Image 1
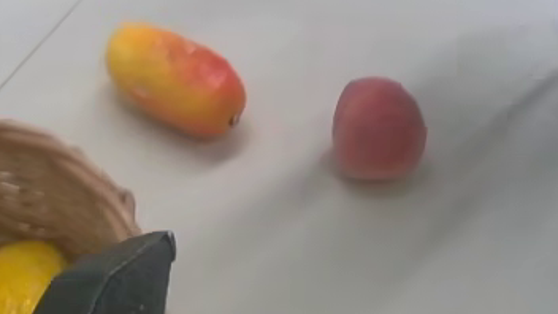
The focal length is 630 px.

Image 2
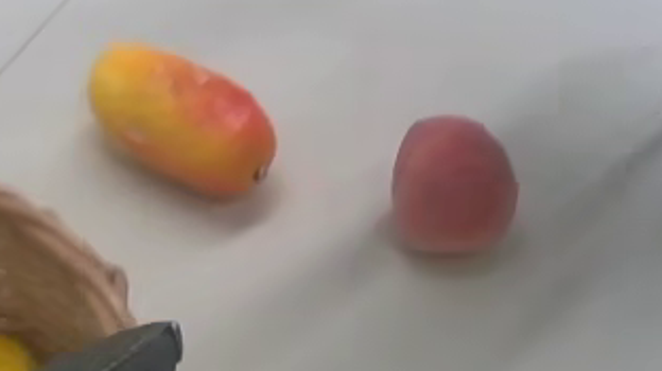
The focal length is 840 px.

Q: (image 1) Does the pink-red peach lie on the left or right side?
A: right
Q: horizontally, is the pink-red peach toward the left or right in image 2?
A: right
